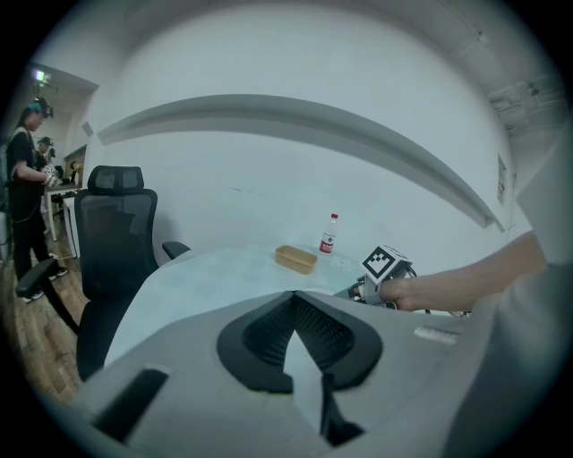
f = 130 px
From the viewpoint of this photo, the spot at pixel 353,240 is 79.7 centimetres away.
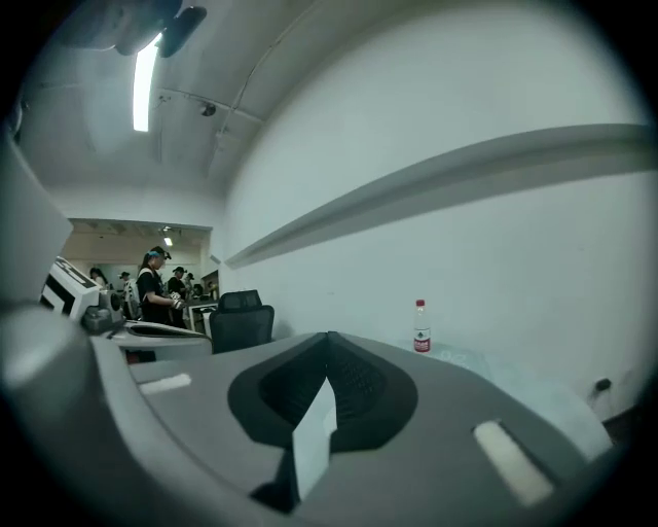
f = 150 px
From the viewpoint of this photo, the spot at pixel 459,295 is 52.7 centimetres away.
